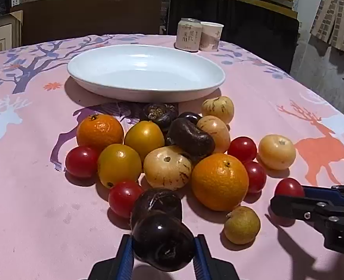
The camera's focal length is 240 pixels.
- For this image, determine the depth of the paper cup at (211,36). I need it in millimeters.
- 627 mm
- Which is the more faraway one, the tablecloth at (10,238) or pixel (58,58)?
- Pixel (58,58)
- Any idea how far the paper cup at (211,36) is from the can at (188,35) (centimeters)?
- 7.2 cm
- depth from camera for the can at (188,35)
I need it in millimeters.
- 599 mm
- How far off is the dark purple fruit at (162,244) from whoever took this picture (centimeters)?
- 10.0 cm
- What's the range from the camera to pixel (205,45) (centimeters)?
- 65.0 cm
